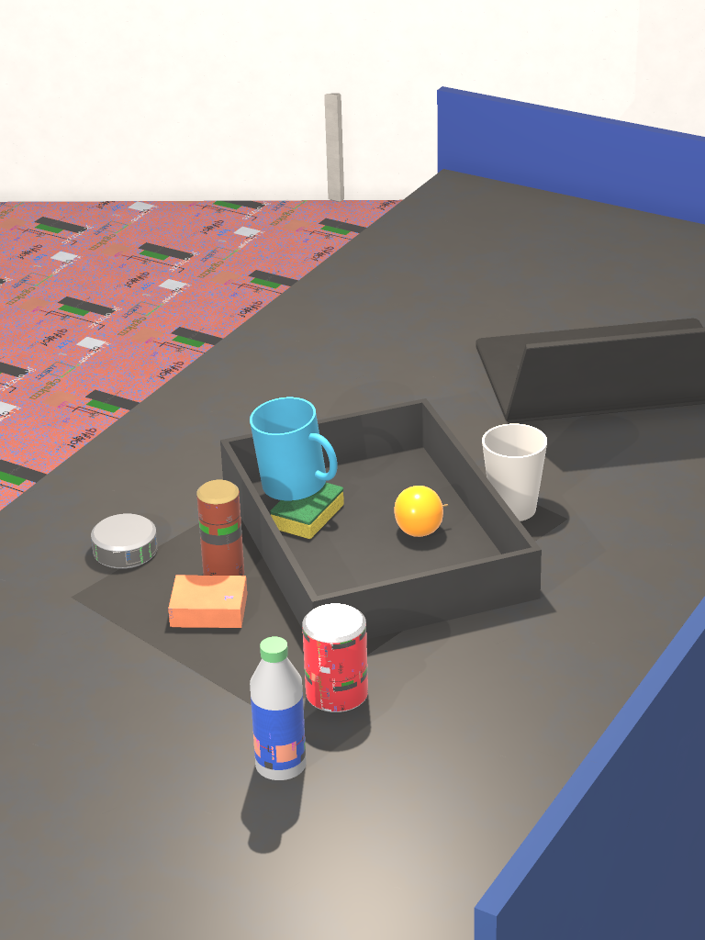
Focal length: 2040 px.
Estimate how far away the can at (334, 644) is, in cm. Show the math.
Real span ≈ 12.6 cm
Endpoints: (333, 604), (338, 711)
Span in pixels = √((338 − 333)² + (711 − 604)²) = 107 px
Distance = focal length × real span / span in pixels = 2040 × 12.6 / 107 = 240.2 cm
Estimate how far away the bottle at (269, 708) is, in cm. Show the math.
Real span ≈ 5.8 cm
Endpoints: (251, 710), (303, 706)
Span in pixels = √((303 − 251)² + (710 − 706)²) = 52 px
Distance = focal length × real span / span in pixels = 2040 × 5.8 / 52 = 227.5 cm
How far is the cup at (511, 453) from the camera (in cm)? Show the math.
Real span ≈ 10.7 cm
Endpoints: (504, 500), (517, 424)
Span in pixels = √((517 − 504)² + (500 − 424)²) = 77 px
Distance = focal length × real span / span in pixels = 2040 × 10.7 / 77 = 283.5 cm
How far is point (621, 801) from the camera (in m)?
1.831
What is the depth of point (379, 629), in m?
2.507
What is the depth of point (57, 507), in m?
2.778
